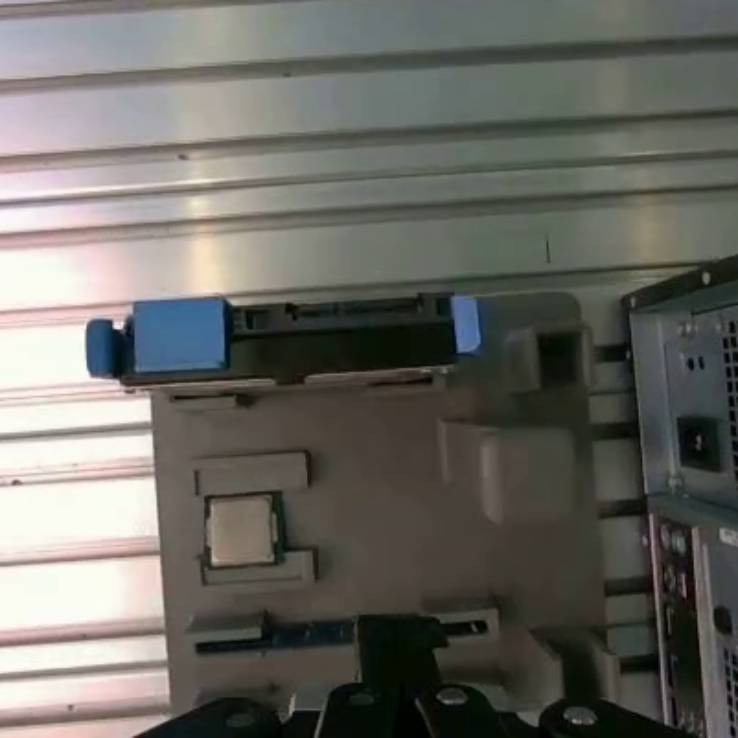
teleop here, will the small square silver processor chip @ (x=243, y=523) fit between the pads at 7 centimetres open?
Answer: yes
